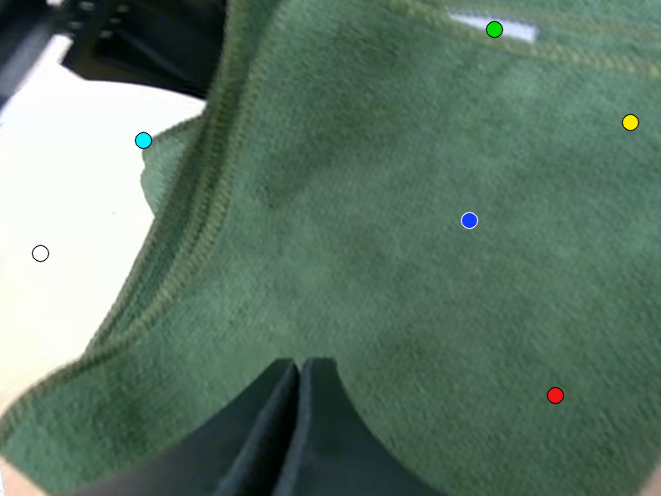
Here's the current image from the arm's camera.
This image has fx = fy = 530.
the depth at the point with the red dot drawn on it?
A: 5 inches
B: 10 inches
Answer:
A
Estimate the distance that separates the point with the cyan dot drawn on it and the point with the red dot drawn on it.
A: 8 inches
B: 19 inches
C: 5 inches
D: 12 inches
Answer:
A
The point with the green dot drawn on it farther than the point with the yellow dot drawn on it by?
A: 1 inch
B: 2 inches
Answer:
A
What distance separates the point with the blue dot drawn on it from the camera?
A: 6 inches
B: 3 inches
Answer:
A
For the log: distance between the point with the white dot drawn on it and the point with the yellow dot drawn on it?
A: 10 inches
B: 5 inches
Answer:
A
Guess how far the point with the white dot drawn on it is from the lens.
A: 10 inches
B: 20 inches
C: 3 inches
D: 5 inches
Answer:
A
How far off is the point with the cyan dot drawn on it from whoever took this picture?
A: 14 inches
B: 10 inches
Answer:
B
